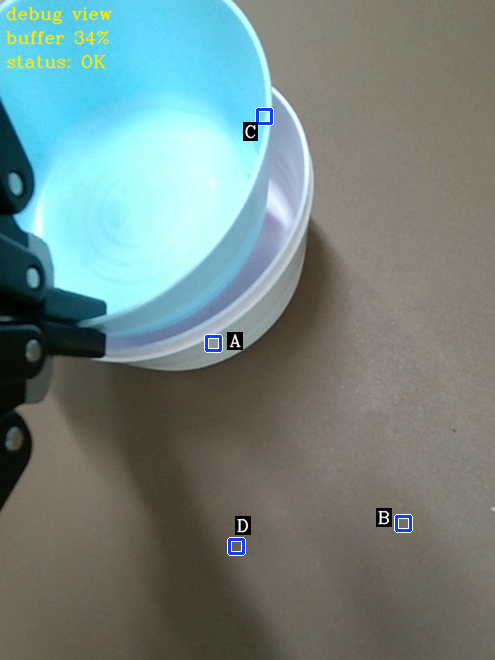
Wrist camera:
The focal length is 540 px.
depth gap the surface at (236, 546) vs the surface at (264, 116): 3cm
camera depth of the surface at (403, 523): 17cm
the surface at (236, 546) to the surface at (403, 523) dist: 6cm
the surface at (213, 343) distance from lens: 17cm
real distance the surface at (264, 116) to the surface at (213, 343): 7cm
